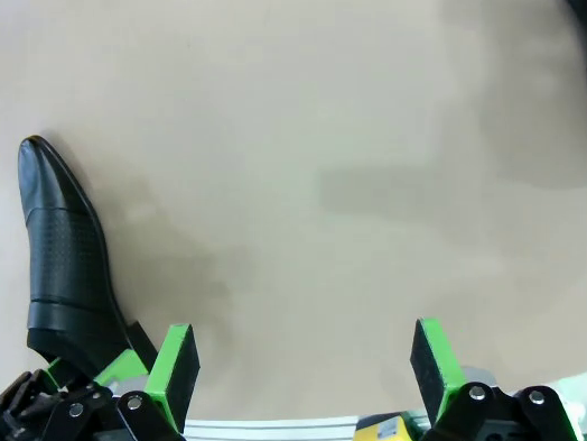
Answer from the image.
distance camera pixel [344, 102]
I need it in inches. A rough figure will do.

around 10 in

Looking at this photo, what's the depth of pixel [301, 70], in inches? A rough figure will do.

around 10 in

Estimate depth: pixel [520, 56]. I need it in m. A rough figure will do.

around 0.21 m

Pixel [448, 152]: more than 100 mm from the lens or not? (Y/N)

Y

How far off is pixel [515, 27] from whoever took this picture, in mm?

around 201 mm

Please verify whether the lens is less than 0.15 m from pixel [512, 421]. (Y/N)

Y

